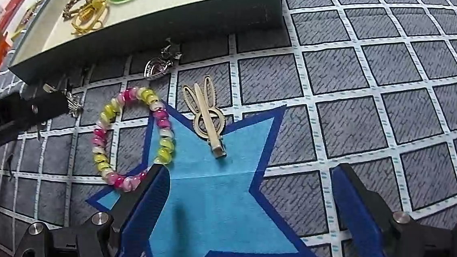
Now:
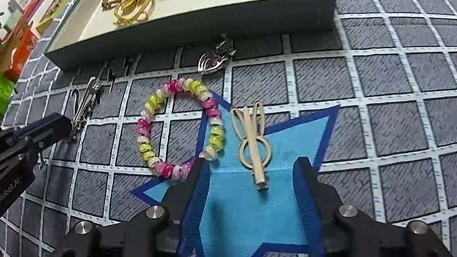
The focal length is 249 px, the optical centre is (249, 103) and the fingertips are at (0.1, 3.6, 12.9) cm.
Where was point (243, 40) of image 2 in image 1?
[190, 43]
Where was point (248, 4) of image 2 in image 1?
[195, 5]
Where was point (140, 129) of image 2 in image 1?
[95, 140]
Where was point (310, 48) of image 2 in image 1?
[257, 46]
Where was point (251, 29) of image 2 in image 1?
[199, 31]
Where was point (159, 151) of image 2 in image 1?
[110, 160]
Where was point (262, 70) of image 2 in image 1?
[206, 73]
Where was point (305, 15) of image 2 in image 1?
[252, 13]
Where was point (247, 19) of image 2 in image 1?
[195, 20]
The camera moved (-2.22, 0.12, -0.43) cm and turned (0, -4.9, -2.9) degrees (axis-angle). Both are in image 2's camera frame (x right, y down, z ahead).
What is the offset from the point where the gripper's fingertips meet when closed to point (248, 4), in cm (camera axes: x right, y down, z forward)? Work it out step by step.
In image 1: (195, 5)
Lens distortion: too large to triangulate
Estimated depth ~ 15.9 cm
Right of the camera ~ -0.1 cm
Down from the camera ~ -6.7 cm
From the fingertips = (right, down, depth) - fingertips = (-0.1, -6.7, 15.9) - (0.1, 3.6, 12.9) = (-0.2, -10.3, 3.0) cm
Between the fingers? no
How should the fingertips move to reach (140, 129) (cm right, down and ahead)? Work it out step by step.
In image 1: (95, 140)
Lens distortion: too large to triangulate
Estimated depth ~ 16.0 cm
Right of the camera ~ -7.5 cm
Down from the camera ~ 1.8 cm
From the fingertips = (right, down, depth) - fingertips = (-7.5, 1.8, 16.0) - (0.1, 3.6, 12.9) = (-7.6, -1.8, 3.1) cm
Between the fingers? no
